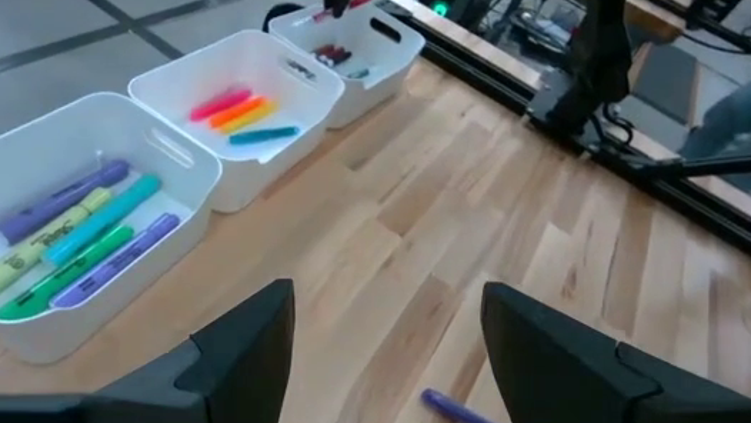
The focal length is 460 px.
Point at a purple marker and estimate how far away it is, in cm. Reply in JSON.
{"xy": [23, 223], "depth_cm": 36.4}
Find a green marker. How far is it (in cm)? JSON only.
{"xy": [52, 286], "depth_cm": 34.0}
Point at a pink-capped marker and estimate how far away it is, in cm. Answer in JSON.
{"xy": [234, 95], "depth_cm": 55.2}
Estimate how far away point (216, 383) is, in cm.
6.0
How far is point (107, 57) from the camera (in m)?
1.818
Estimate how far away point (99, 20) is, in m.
1.951
